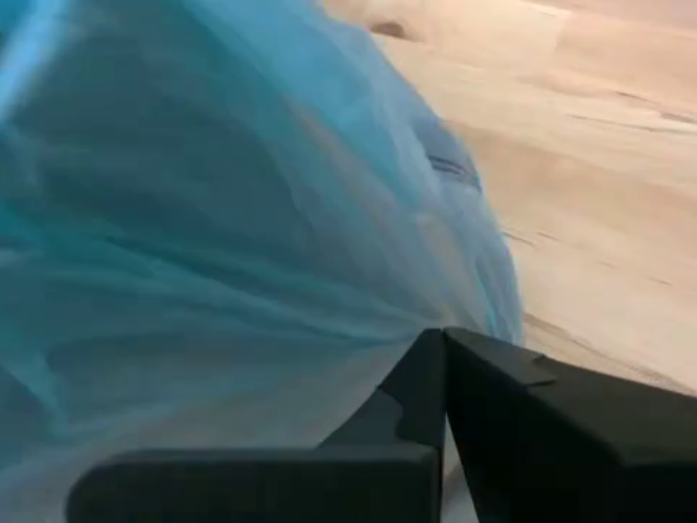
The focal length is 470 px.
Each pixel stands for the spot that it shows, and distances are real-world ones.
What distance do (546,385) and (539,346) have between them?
186 millimetres

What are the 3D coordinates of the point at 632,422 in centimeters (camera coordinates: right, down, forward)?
(3.1, 1.8, 4.8)

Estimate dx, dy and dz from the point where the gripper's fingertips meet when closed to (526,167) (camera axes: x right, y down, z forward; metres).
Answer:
(0.079, -0.072, 0.149)

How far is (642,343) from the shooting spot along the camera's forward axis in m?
0.21

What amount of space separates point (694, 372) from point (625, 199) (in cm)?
9.1

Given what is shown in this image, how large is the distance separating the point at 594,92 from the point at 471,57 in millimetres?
79

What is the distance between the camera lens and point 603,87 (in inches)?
9.77

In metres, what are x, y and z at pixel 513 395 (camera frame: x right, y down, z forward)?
(0.024, 0.019, 0.066)

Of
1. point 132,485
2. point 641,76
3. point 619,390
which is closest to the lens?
point 132,485

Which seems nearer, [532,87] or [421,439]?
[421,439]

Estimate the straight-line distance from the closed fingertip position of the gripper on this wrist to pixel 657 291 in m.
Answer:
0.17

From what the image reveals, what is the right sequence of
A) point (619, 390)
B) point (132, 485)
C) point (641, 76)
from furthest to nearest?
point (641, 76)
point (619, 390)
point (132, 485)

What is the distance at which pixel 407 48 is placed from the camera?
307mm

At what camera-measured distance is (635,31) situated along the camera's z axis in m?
0.25

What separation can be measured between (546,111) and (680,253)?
106mm

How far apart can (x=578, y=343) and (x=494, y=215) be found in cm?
8.2

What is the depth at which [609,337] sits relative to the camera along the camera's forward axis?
21.9cm

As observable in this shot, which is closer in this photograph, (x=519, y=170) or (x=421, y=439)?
(x=421, y=439)

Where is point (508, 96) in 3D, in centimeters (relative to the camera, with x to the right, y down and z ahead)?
(9.6, -9.8, 27.0)

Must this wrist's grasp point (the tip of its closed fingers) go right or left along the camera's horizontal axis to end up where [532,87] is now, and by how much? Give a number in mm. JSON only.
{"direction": "right", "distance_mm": 86}

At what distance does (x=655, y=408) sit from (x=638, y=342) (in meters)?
0.19

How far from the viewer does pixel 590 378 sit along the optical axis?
6.5cm

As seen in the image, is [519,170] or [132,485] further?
[519,170]

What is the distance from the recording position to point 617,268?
225mm

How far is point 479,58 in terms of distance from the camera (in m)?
0.28

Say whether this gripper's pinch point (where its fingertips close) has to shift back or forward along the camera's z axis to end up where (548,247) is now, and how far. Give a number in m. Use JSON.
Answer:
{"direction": "forward", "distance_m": 0.134}

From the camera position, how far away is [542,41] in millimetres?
270
